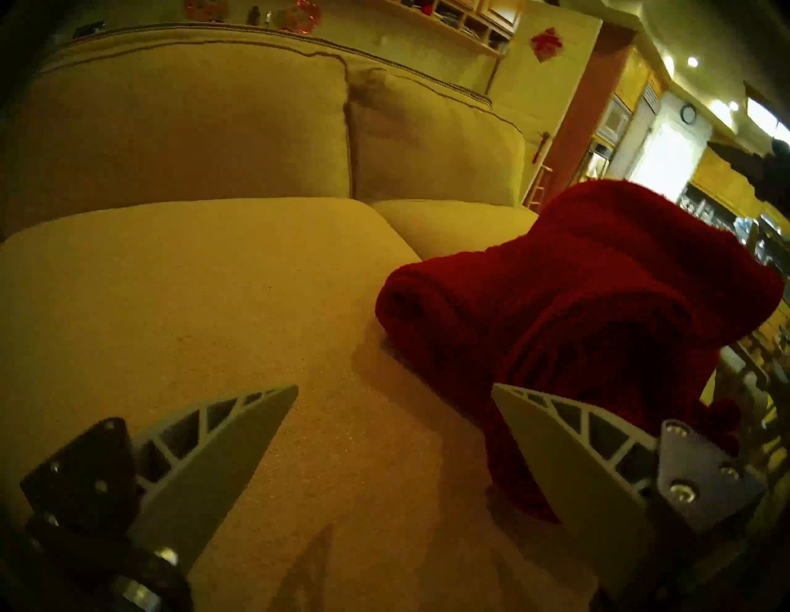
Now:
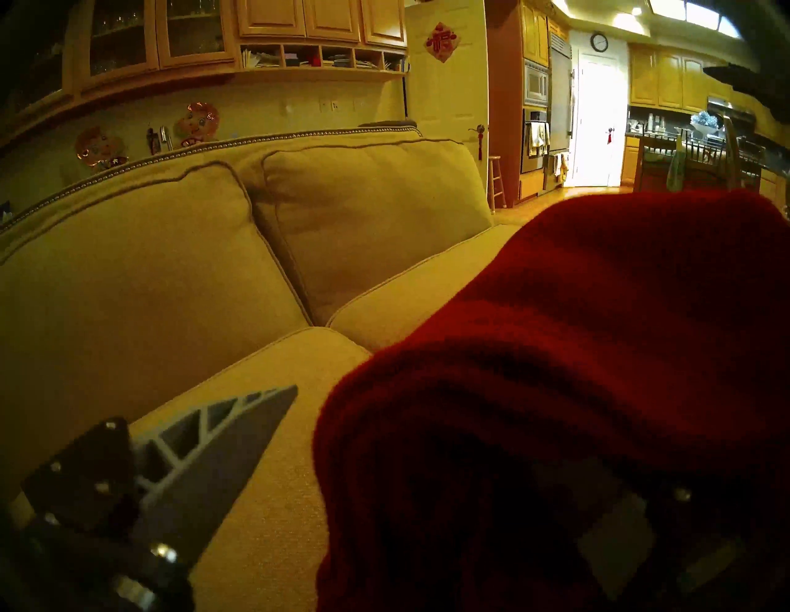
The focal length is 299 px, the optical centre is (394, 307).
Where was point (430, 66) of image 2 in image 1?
[526, 60]
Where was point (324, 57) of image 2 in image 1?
[436, 9]
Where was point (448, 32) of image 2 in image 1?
[556, 38]
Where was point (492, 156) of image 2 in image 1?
[545, 165]
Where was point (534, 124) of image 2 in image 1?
[595, 155]
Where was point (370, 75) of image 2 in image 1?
[470, 43]
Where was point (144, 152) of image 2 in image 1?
[241, 24]
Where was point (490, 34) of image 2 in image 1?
[593, 58]
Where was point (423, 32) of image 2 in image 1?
[534, 28]
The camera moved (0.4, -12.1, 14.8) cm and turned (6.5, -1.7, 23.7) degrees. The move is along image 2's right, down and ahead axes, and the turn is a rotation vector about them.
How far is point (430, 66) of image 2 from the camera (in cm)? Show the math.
In image 1: (526, 60)
Lens distortion: too large to triangulate
Estimated depth ≈ 231.2 cm
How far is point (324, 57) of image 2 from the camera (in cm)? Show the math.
In image 1: (436, 9)
Lens distortion: too large to triangulate
Estimated depth ≈ 173.3 cm
